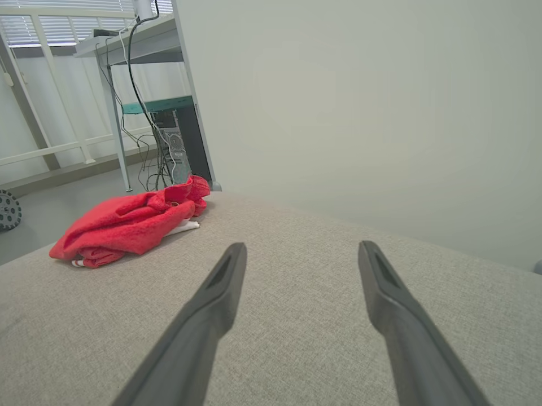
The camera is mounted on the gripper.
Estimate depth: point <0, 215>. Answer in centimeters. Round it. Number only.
136
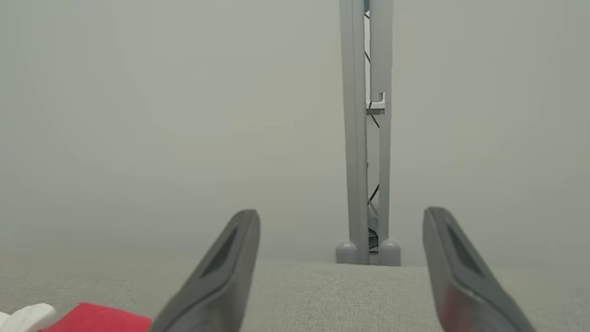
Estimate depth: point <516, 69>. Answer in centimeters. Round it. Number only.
55
